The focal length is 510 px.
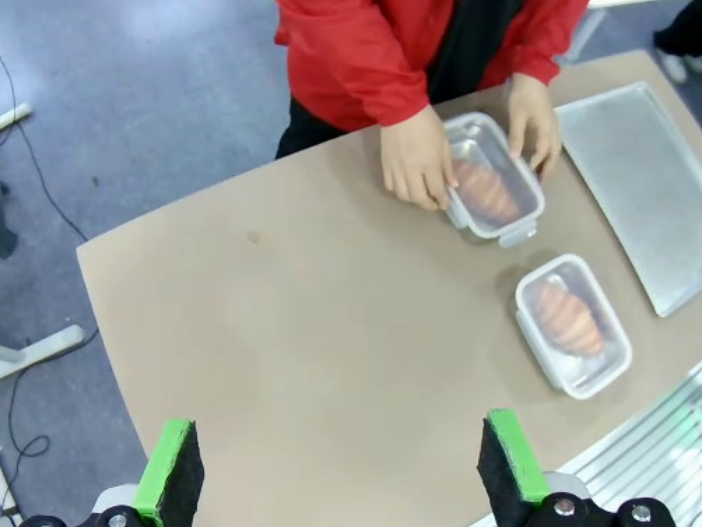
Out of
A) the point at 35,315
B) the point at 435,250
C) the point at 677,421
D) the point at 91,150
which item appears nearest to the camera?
the point at 435,250

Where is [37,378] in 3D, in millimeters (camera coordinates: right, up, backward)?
(-1075, -382, -1474)

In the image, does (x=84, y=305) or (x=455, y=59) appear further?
(x=84, y=305)

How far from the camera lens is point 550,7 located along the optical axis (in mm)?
654

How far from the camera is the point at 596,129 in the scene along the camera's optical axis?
0.846 m

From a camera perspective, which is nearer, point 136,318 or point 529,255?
point 136,318

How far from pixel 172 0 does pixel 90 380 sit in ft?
5.319

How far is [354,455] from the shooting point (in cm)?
64.1

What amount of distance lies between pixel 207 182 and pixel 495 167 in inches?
46.00

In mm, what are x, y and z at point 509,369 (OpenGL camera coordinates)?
(229, -151, -696)

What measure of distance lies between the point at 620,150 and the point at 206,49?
163.1 centimetres

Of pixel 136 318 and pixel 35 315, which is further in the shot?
pixel 35 315

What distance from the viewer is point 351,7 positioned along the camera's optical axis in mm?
559

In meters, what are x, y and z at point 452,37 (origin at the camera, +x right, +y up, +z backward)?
(0.146, 0.327, -0.672)

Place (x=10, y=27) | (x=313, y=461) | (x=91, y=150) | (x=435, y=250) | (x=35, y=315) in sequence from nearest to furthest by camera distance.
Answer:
(x=313, y=461) < (x=435, y=250) < (x=35, y=315) < (x=91, y=150) < (x=10, y=27)

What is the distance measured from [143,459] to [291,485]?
3.500ft

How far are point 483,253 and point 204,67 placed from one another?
153.9 centimetres

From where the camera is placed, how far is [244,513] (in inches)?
23.76

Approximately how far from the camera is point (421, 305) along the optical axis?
713 millimetres

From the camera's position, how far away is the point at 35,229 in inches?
63.08

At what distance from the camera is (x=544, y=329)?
28.24 inches

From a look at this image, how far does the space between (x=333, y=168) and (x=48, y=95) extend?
5.455 feet

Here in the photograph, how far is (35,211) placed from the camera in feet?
5.316
